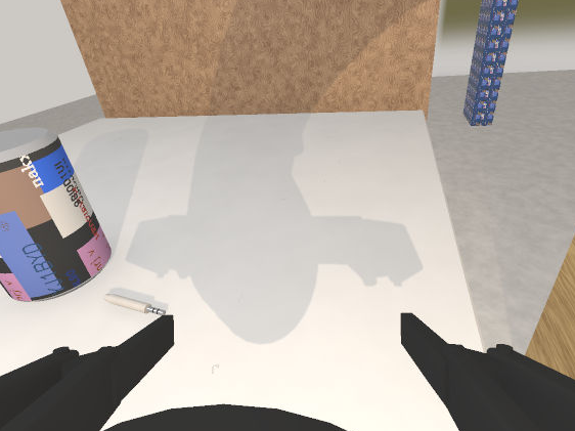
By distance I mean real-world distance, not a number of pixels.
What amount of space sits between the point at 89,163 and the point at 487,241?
4.454 feet

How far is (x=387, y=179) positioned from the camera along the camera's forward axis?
35.3 cm

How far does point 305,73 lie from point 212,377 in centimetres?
55.4

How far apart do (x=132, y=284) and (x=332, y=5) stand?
0.52 m

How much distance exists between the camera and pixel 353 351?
18.4cm

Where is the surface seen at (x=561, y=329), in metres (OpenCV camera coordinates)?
(0.540, 0.224, 0.645)

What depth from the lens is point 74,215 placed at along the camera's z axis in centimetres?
23.8

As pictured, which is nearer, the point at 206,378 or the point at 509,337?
the point at 206,378

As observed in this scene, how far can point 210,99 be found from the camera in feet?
2.24

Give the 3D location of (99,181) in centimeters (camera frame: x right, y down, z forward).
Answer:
(-24.4, -4.4, 43.1)

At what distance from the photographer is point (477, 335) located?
0.18 metres

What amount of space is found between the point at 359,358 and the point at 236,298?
91 mm

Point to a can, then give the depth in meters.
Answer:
[31, 215], 0.215 meters

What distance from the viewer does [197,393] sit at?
17.4 cm

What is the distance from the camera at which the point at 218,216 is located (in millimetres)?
324

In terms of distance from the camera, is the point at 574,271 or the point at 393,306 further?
the point at 574,271

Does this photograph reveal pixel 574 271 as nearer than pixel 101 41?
Yes

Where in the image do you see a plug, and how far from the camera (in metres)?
(132, 304), 0.226 metres

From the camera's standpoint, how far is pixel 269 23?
0.57m
